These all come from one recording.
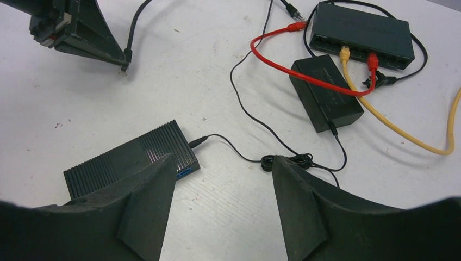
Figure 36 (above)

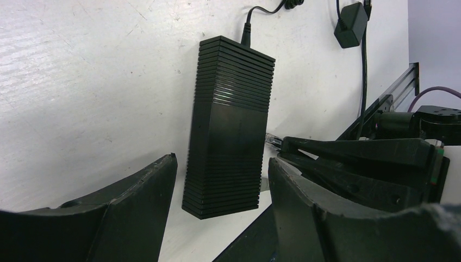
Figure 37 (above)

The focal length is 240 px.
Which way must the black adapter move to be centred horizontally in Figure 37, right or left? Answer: left
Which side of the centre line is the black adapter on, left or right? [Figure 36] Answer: right
